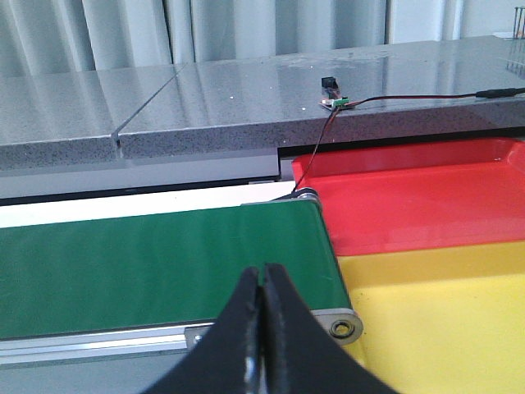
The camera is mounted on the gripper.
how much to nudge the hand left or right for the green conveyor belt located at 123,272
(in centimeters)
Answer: 11 left
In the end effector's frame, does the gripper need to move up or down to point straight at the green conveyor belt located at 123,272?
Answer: down
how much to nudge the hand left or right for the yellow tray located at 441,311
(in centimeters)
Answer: 15 right
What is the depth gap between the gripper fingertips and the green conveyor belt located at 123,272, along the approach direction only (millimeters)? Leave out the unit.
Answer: 177
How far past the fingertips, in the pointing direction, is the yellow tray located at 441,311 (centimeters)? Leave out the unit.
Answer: 19
